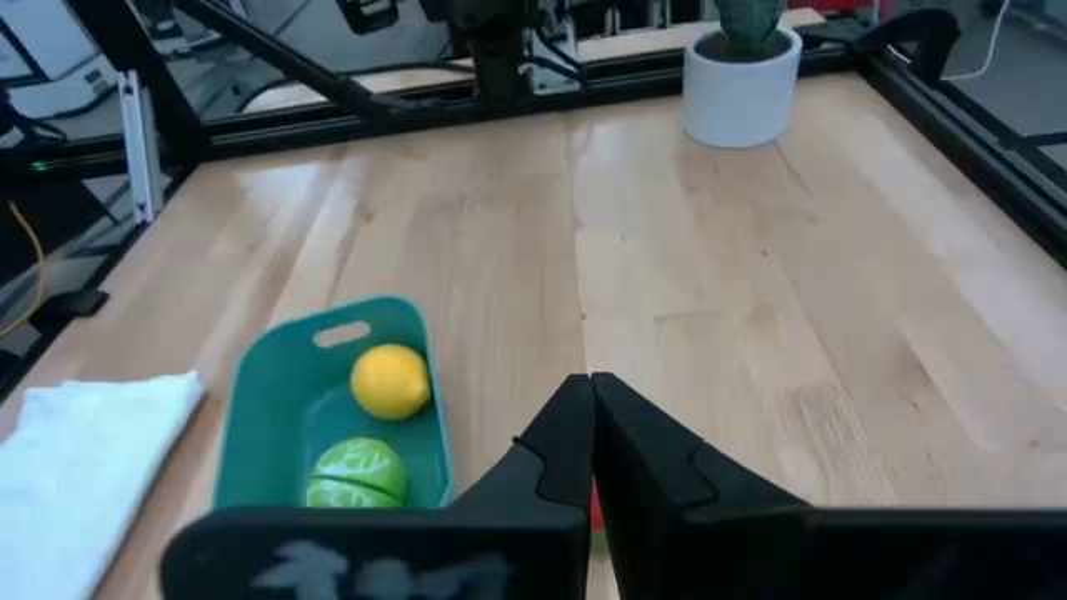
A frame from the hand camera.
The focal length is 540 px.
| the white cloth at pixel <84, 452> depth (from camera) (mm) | 330 |
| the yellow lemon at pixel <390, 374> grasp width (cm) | 4.5 |
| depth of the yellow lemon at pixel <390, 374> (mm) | 299 |
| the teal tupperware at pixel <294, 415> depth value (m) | 0.323 |
